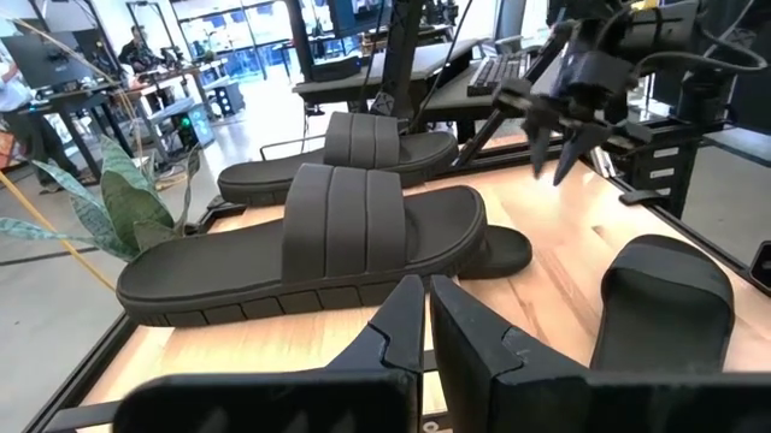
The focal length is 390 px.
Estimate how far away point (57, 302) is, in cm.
222.9
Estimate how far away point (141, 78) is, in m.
4.272
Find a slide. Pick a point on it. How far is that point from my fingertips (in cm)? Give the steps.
Where the fingertips would meet: pixel (424, 288), depth ~ 11.0 cm
Slide: pixel (365, 144), depth ~ 39.0 cm
Ahead = object depth - fingertip depth = 39.0 - 11.0 = 28.0 cm
Right of the fingertips ~ -3.3 cm
Down from the fingertips ~ -9.5 cm
Distance = sqrt(ahead**2 + right**2 + down**2) = sqrt(28.0**2 + (-3.3)**2 + (-9.5)**2) = 29.8 cm
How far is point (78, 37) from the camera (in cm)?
392.5
